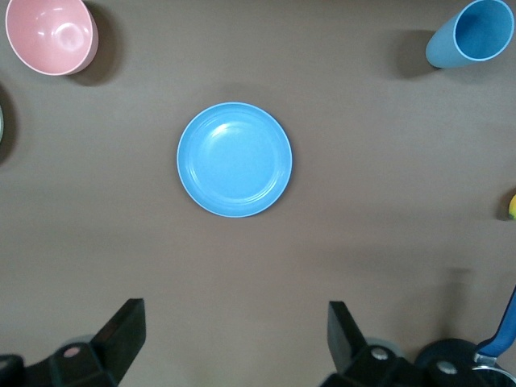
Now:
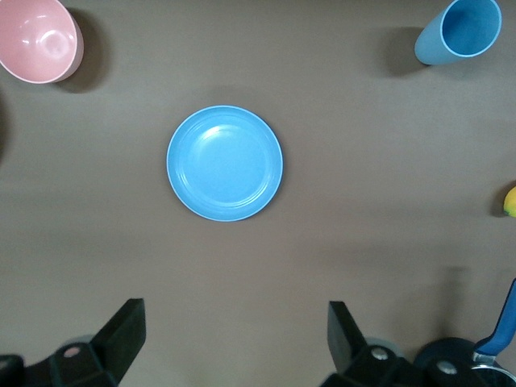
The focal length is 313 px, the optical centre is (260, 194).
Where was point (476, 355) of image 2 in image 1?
[477, 356]
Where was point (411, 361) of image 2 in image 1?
[412, 361]
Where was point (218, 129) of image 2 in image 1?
[229, 125]
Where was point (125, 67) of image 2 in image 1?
[138, 61]
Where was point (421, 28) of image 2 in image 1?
[433, 31]
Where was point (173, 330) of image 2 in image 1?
[177, 324]
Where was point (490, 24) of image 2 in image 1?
[503, 29]
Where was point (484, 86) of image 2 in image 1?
[494, 91]
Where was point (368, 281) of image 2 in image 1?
[372, 281]
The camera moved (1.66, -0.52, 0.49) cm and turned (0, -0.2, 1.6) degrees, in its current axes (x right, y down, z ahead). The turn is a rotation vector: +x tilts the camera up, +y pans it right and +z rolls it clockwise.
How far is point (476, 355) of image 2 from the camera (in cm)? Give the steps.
Same point in image 1: (477, 356)
Lens distortion: small
Corrected for the turn = (477, 356) rotated by (0, 0.2, -1.6) degrees = (483, 350)
Parallax in x = 483 - 476 = 7 px, too small to triangulate
Estimated depth ≈ 53.3 cm
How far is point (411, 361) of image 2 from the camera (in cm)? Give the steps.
Same point in image 1: (412, 361)
Lens distortion: small
Corrected for the turn = (412, 361) rotated by (0, 0.2, -1.6) degrees = (418, 357)
Parallax in x = 418 - 411 = 7 px, too small to triangulate
Estimated depth ≈ 61.8 cm
